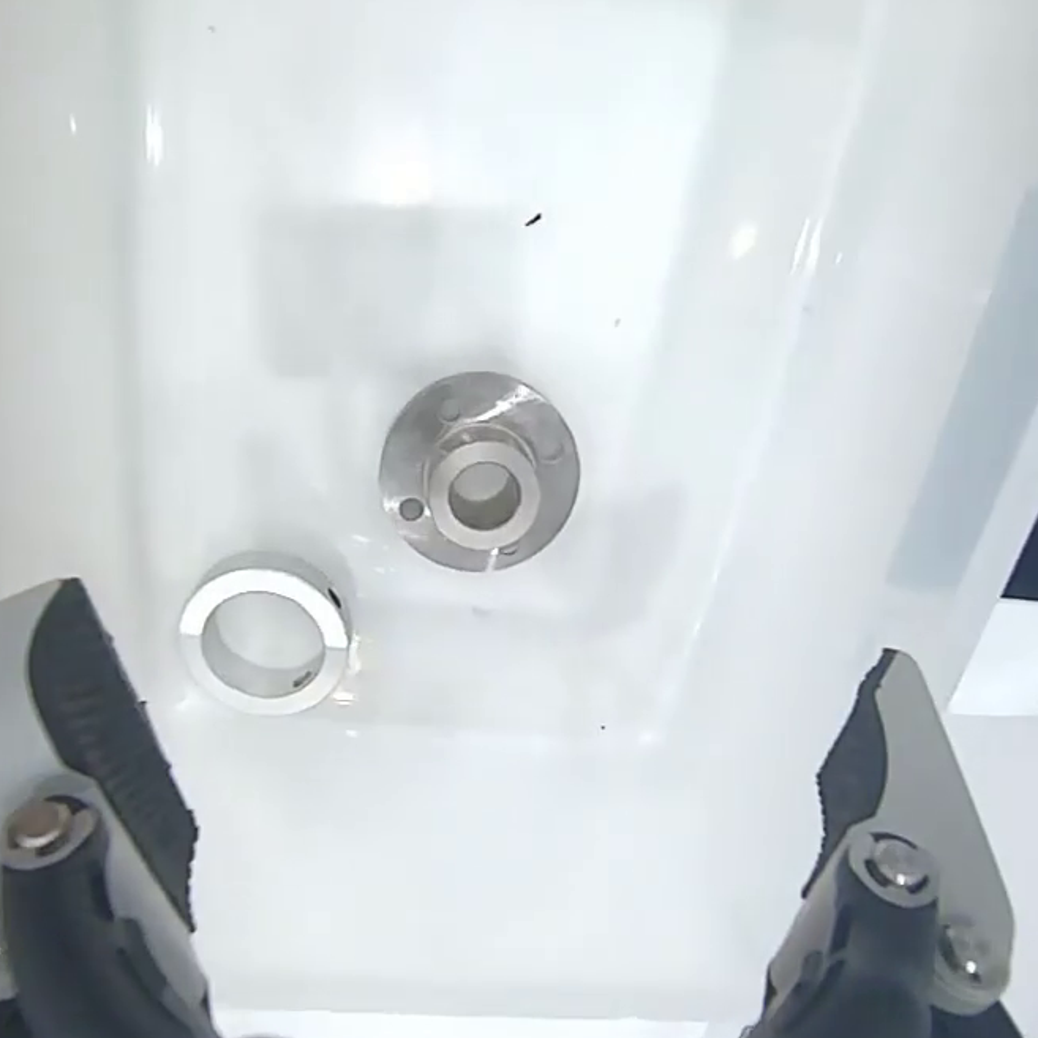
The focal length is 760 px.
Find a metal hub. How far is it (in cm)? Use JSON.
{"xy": [476, 458], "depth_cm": 19.2}
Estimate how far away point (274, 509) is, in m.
0.22
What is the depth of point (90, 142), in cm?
17.5
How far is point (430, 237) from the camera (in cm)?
18.9
